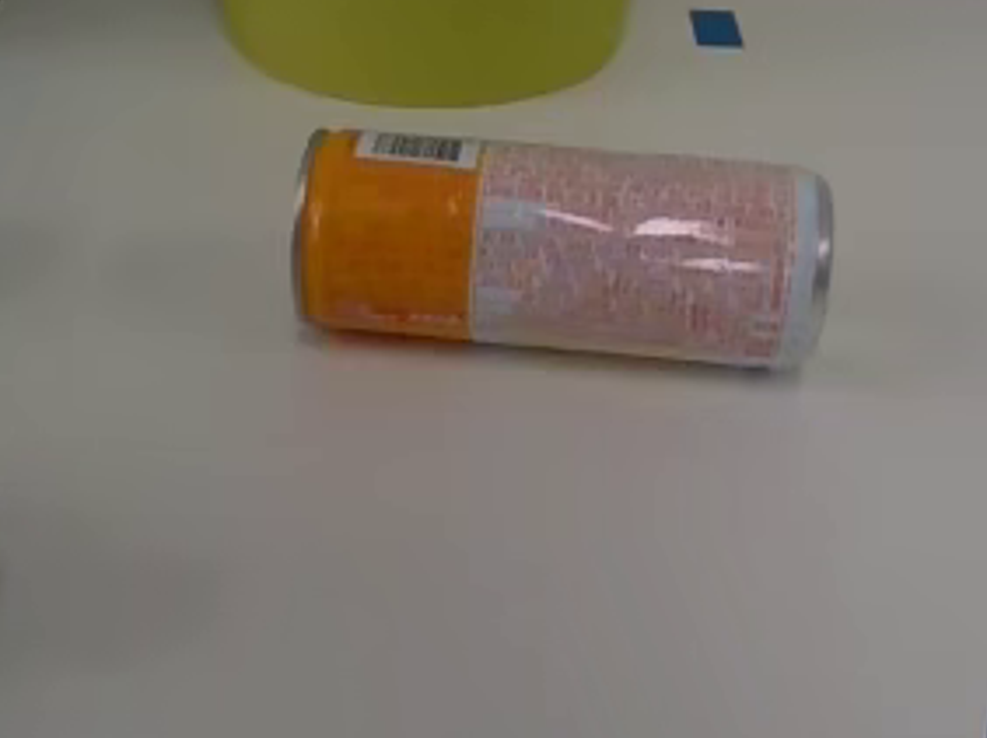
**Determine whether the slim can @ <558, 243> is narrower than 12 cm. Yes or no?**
yes

